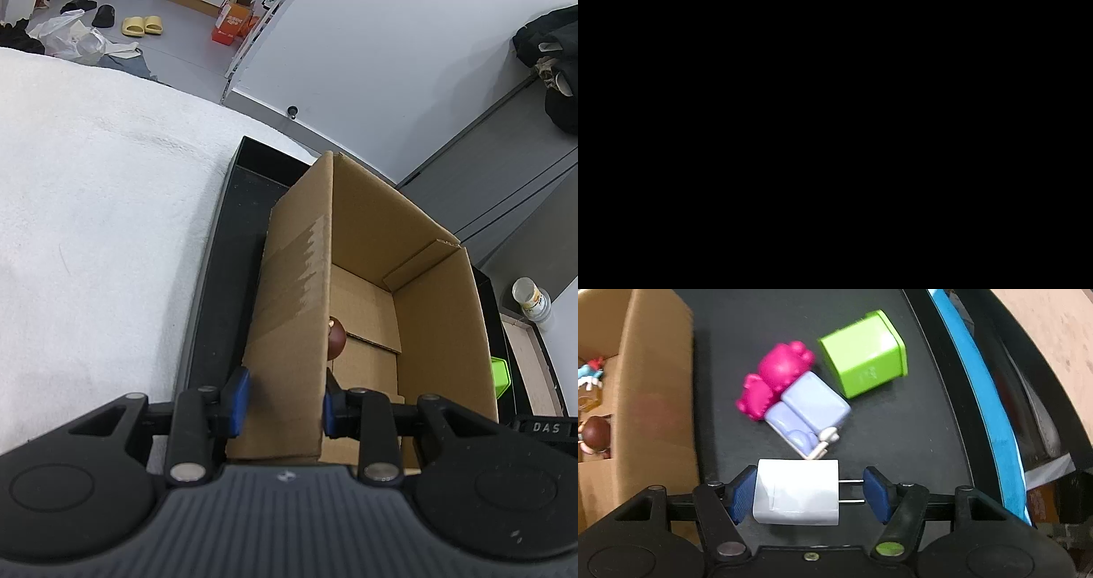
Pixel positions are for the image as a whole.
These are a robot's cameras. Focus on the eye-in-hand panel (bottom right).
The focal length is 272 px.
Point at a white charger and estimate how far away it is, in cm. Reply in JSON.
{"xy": [797, 497], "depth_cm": 12.8}
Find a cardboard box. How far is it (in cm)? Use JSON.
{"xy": [655, 384], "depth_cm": 15.1}
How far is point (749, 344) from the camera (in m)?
0.23
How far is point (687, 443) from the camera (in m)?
0.18
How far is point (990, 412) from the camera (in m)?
0.20
